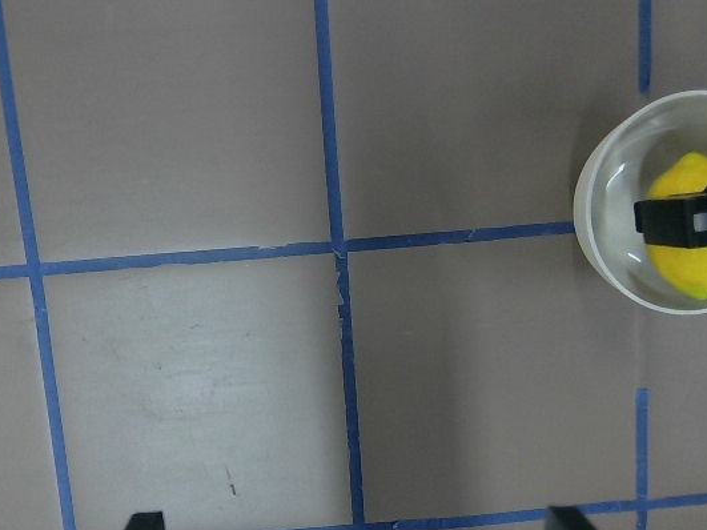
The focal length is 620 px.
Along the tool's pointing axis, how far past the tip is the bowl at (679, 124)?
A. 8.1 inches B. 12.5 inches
B

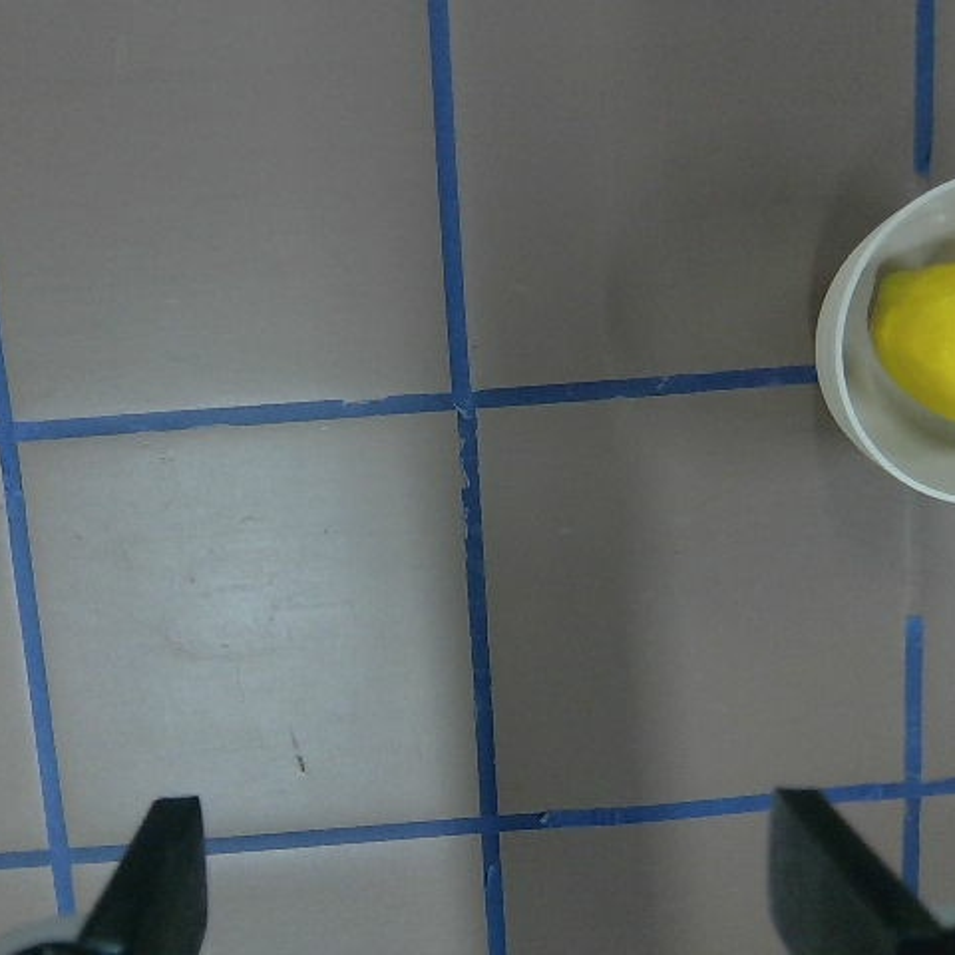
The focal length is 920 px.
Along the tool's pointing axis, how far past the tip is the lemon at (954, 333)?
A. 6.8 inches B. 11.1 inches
B

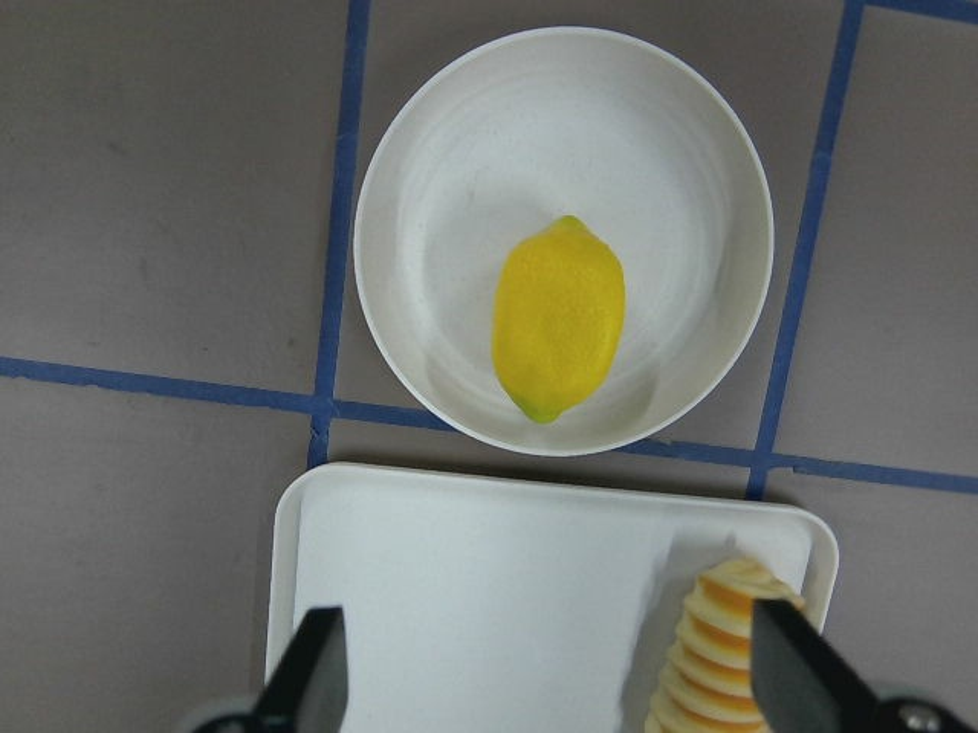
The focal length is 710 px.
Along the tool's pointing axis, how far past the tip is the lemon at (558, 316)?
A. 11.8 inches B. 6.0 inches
B

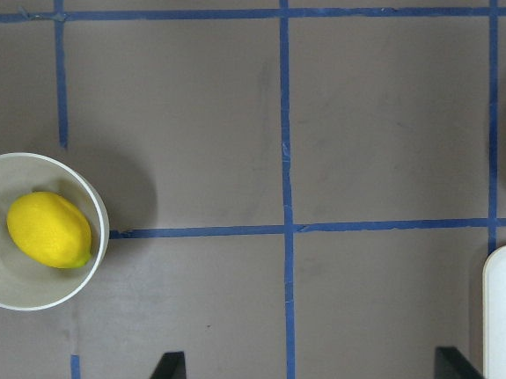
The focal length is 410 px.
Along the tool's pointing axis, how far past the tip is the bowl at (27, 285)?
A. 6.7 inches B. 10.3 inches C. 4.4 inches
B

